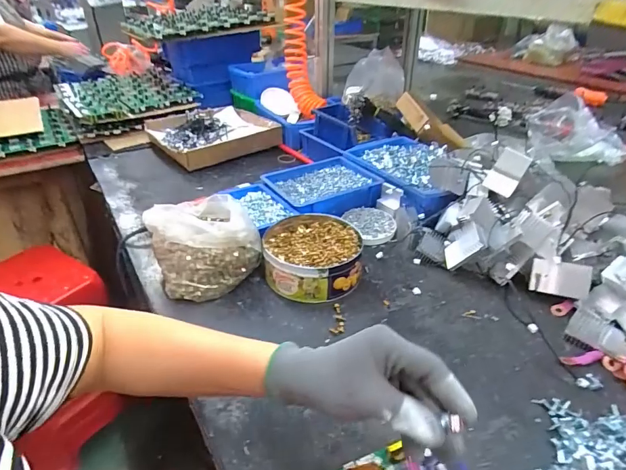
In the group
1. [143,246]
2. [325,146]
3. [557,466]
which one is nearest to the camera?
[557,466]

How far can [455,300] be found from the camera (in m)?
0.584

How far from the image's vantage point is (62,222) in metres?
1.328

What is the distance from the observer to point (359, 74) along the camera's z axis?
1109 mm

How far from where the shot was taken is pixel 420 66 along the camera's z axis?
2.028m

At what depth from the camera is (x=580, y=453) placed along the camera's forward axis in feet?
1.244

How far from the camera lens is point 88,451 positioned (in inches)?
43.25

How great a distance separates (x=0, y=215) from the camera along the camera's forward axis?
1283 mm

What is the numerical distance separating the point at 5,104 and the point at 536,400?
5.789ft

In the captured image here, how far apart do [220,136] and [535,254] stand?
2.628 ft

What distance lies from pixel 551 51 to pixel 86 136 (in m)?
2.030

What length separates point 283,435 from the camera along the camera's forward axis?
407 millimetres

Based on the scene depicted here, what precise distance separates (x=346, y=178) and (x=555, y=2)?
44.9 cm

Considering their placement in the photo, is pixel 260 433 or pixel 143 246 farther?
pixel 143 246

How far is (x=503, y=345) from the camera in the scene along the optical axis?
0.514 metres

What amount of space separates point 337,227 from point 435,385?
1.249ft

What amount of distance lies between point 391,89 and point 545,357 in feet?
2.760

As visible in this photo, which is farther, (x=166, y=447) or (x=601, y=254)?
(x=166, y=447)

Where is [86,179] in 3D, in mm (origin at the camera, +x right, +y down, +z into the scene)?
(-695, -170, 1235)

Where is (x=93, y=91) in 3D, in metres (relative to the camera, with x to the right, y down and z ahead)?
(-0.665, -0.434, 1.218)

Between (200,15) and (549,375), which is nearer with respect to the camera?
(549,375)

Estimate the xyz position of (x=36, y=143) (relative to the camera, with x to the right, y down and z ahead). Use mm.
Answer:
(-767, -254, 1113)

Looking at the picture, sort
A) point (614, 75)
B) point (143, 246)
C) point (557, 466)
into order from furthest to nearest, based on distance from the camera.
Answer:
point (614, 75) → point (143, 246) → point (557, 466)
